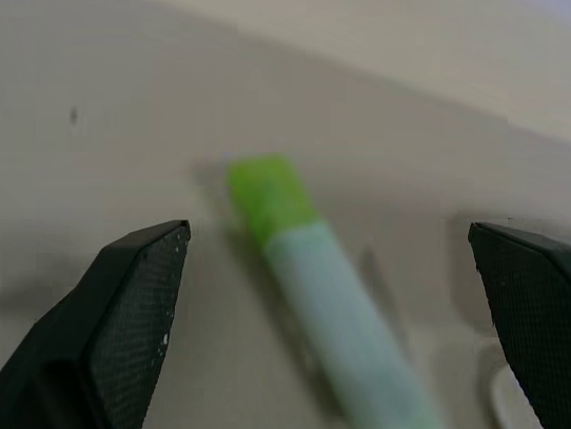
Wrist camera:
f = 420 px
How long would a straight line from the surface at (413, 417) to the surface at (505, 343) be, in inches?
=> About 1.3 inches
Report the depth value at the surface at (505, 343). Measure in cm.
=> About 8.4 centimeters
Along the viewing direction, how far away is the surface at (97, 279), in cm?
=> About 6.7 centimeters
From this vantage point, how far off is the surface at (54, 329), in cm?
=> About 6.0 centimeters
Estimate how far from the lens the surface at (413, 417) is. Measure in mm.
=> About 101 millimeters
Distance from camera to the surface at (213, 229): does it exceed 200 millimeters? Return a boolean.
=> False
